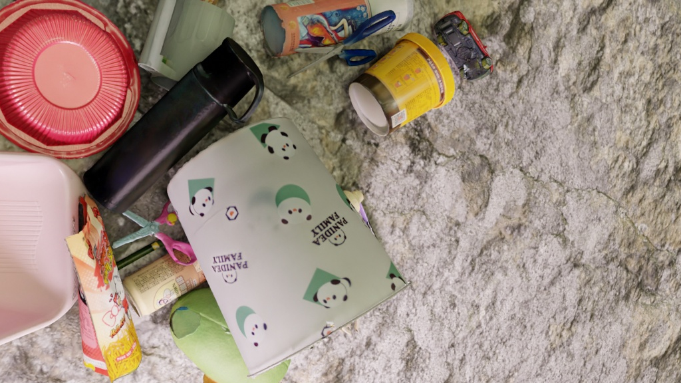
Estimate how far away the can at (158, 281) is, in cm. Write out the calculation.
Edges: (129, 301), (198, 262)
Actual size parallel to the image plane ≈ 10.5 cm
Size in the image = √((198 − 129)² + (301 − 262)²) = 79 px
Focal length ≈ 610 px
Distance = focal length × actual size ÷ size in the image = 610 × 10.5 ÷ 79 = 81.1 cm
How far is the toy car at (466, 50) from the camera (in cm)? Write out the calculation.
Edges: (443, 17), (482, 77)
Actual size parallel to the image plane ≈ 11.6 cm
Size in the image = √((482 − 443)² + (77 − 17)²) = 72 px
Distance = focal length × actual size ÷ size in the image = 610 × 11.6 ÷ 72 = 98.3 cm
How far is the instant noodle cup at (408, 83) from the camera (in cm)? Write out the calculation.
Edges: (353, 106), (446, 58)
Actual size parallel to the image plane ≈ 15.5 cm
Size in the image = √((446 − 353)² + (106 − 58)²) = 105 px
Distance = focal length × actual size ÷ size in the image = 610 × 15.5 ÷ 105 = 90.0 cm
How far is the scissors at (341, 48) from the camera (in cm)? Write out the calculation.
Edges: (287, 77), (393, 11)
Actual size parallel to the image plane ≈ 17.4 cm
Size in the image = √((393 − 287)² + (77 − 11)²) = 125 px
Distance = focal length × actual size ÷ size in the image = 610 × 17.4 ÷ 125 = 84.9 cm
